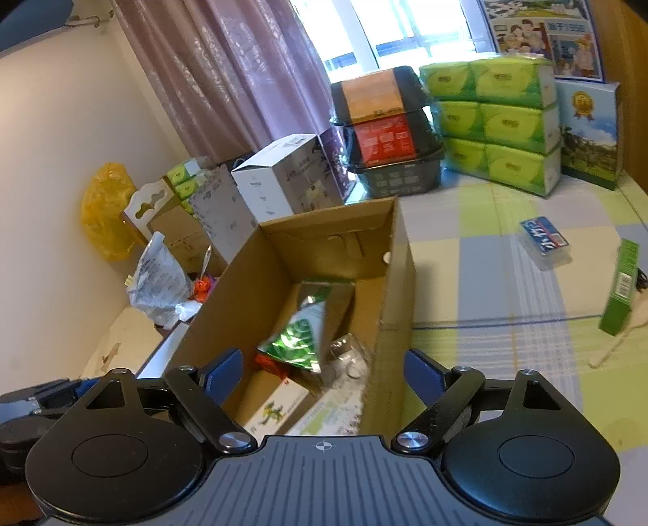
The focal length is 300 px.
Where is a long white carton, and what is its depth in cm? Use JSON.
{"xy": [275, 411], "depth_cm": 31.2}
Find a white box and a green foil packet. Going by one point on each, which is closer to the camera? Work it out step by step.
White box: at (283, 177), depth ~ 49.5 cm
Green foil packet: at (302, 336), depth ~ 34.5 cm
Depths: 34.5 < 49.5
Closer: green foil packet
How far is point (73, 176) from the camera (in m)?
1.100
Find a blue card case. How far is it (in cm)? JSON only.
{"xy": [544, 238], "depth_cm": 33.5}
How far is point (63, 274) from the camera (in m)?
1.071
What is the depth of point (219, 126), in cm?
154.3
